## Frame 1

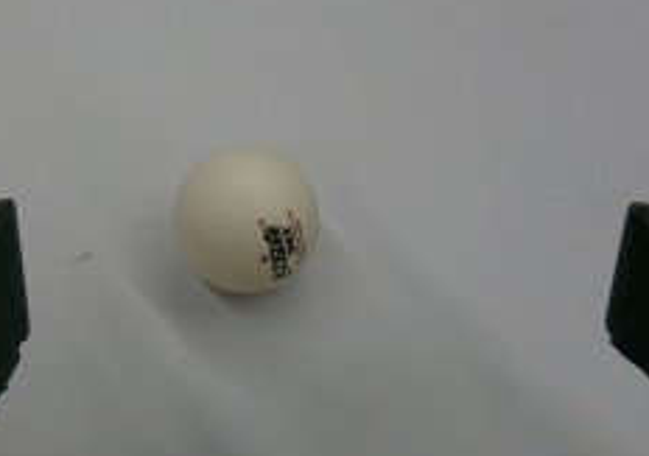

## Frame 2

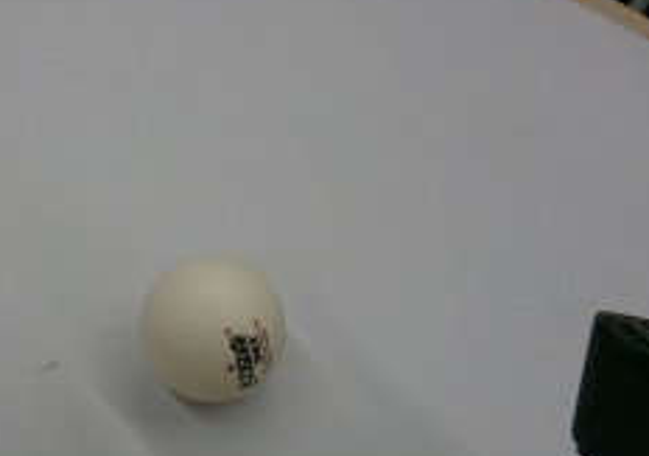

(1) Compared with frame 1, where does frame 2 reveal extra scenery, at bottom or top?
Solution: top
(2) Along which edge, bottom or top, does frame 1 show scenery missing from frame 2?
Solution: bottom
